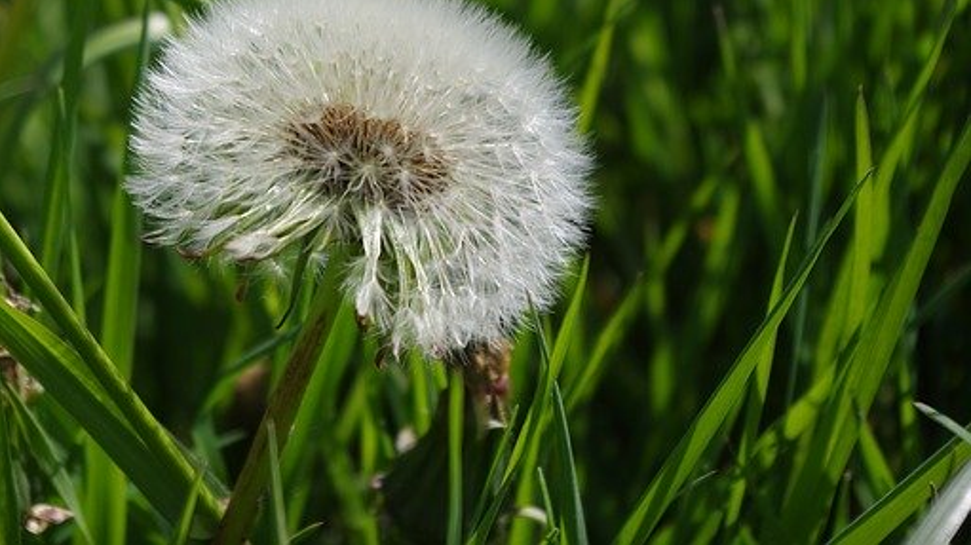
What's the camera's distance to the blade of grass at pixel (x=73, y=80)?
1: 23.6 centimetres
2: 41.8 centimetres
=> 1
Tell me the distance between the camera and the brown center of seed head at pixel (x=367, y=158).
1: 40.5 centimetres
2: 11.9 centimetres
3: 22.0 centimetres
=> 3
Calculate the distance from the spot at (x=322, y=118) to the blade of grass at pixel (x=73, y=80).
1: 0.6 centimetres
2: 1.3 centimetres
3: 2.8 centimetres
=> 3
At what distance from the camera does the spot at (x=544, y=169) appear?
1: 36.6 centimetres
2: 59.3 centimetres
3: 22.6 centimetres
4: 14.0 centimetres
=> 3
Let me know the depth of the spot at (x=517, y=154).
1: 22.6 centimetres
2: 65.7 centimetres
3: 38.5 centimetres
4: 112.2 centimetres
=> 1
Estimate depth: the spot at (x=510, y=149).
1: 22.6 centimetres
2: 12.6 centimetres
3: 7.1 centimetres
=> 1
